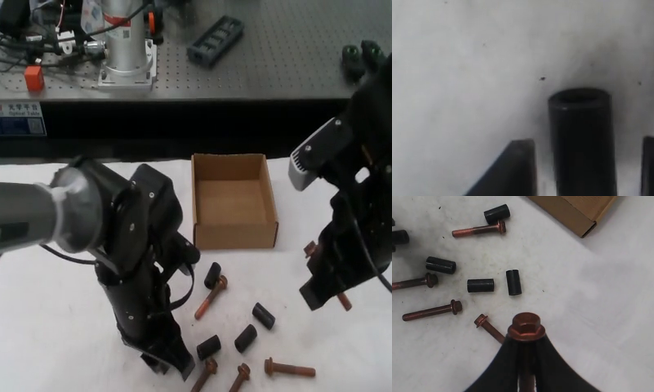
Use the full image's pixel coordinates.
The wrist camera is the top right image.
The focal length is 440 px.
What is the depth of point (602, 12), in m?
0.132
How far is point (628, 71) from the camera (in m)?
0.136
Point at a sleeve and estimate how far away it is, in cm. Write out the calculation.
Position in the image: (583, 157)
Opposite edges: (553, 158), (614, 153)
Apparent span = sqrt((614 - 553)^2 + (158 - 153)^2) = 61 px
Real span ≈ 1.8 cm
Depth = focal length * real span / apparent span = 440 * 1.8 / 61 = 13.0 cm
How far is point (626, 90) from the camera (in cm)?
13.7
